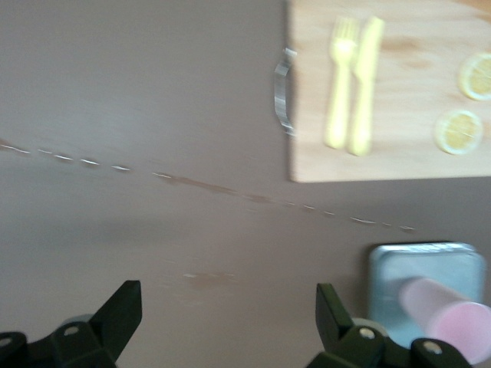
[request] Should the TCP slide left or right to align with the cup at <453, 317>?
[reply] Pretty sure it's right.
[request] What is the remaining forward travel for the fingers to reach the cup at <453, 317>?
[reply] 15.6cm forward.
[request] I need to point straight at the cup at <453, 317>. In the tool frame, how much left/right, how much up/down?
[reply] Move the gripper 23.8cm right and 9.7cm down.
